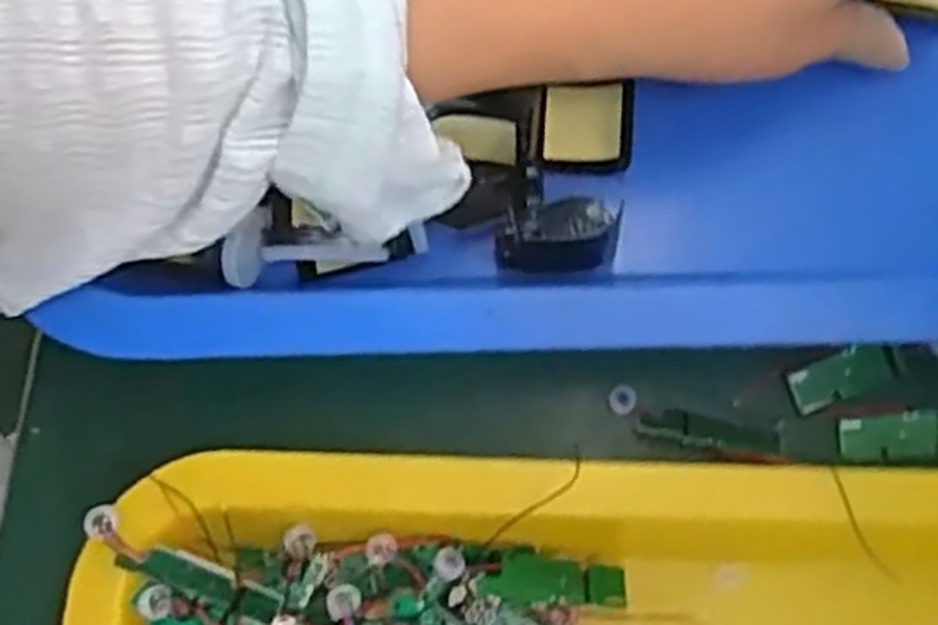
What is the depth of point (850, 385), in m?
0.293
